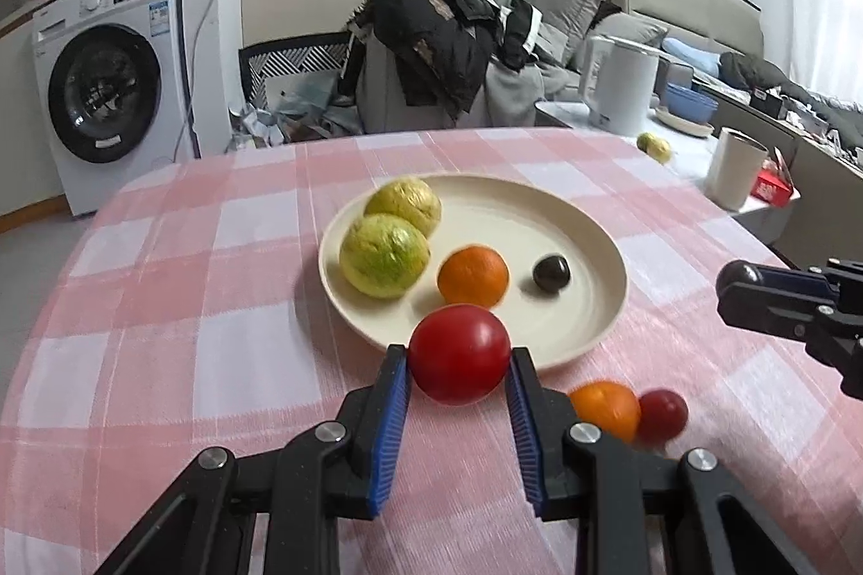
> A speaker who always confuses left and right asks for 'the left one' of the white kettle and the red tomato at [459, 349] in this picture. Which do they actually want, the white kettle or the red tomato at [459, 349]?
the white kettle
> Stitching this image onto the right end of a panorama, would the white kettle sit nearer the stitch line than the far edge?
no
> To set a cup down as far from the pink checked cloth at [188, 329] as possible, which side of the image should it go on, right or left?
right
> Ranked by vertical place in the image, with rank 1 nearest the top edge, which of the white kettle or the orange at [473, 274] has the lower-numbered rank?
the white kettle
